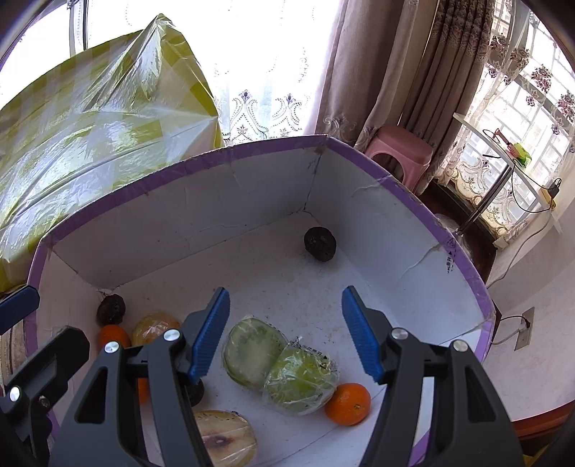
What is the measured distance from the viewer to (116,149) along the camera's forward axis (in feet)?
0.562

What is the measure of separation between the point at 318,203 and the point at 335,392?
20.8cm

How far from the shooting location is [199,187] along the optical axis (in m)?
0.181

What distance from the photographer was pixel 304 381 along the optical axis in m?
0.136

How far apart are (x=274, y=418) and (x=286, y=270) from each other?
0.509 ft

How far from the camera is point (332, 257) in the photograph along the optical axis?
0.796ft

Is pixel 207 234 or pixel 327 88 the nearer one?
pixel 207 234

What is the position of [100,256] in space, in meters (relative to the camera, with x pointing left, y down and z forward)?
(0.174, 0.019, 0.152)

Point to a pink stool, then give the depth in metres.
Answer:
[401, 151], 0.800 metres

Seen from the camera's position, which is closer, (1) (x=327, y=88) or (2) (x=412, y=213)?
(2) (x=412, y=213)

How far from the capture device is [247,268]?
23.5 cm

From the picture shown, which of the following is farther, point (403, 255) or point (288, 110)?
point (288, 110)

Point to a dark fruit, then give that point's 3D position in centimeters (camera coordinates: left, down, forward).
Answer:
(319, 243), at (-3.6, 0.8, 23.8)

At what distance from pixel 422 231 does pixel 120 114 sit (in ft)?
1.363

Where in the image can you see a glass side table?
(503, 154)

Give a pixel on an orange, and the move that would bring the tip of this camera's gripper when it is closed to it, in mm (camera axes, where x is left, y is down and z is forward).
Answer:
(347, 403), offset (-49, 100, 10)

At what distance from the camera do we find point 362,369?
0.181 m

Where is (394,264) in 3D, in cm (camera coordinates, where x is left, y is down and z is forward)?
(-10.9, 2.8, 20.4)

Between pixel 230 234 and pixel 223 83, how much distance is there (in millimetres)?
749

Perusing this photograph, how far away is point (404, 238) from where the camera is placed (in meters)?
0.187

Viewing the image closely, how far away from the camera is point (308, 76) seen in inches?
30.65
